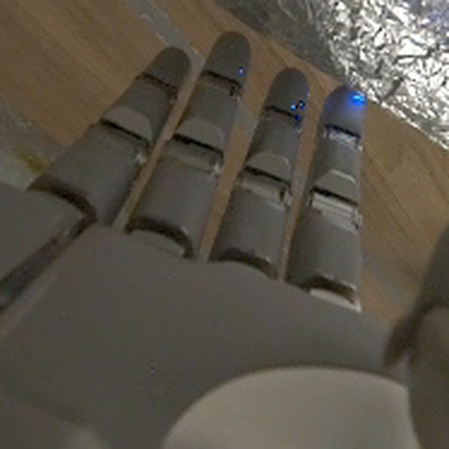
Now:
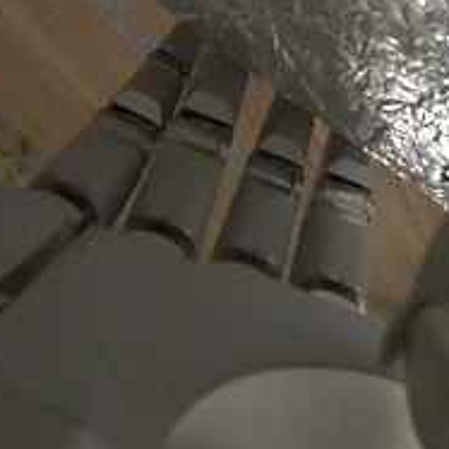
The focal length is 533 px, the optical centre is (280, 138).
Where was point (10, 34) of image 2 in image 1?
[62, 56]
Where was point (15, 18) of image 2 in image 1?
[67, 40]
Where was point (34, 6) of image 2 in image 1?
[85, 27]
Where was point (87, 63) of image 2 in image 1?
[132, 74]
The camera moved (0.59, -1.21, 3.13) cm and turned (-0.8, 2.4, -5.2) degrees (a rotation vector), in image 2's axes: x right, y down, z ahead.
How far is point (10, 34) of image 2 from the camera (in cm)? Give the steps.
In image 1: (62, 56)
Lens distortion: small, but non-square pixels can throw off triangulation
Depth ≈ 32.2 cm
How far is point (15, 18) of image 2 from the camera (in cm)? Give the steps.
In image 1: (67, 40)
Lens distortion: small, but non-square pixels can throw off triangulation
Depth ≈ 30.1 cm
